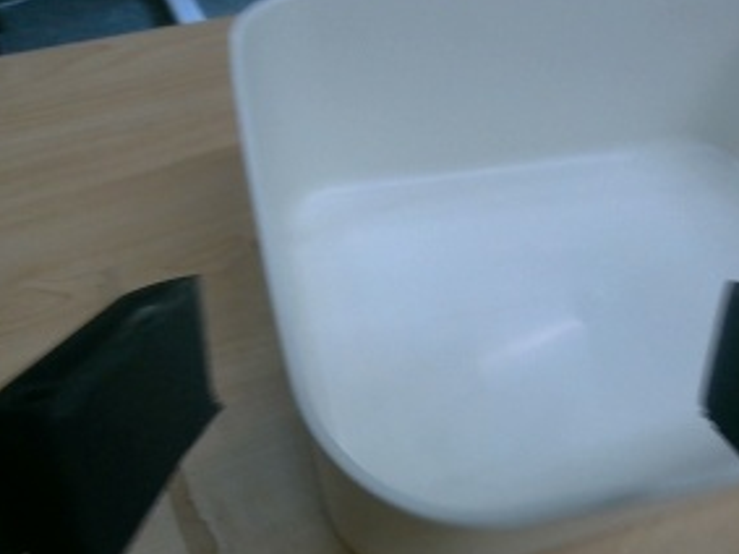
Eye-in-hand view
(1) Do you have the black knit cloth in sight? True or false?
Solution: False.
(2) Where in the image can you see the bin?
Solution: (x=531, y=299)
